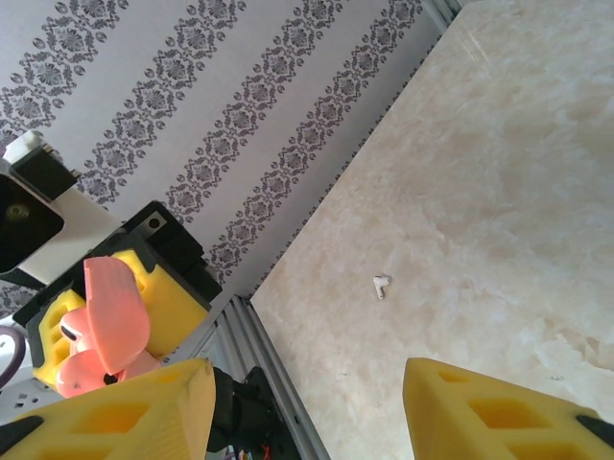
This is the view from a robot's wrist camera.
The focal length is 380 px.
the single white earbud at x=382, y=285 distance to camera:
51.6 centimeters
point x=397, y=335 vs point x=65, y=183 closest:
Point x=65, y=183
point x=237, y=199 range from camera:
74.6 centimeters
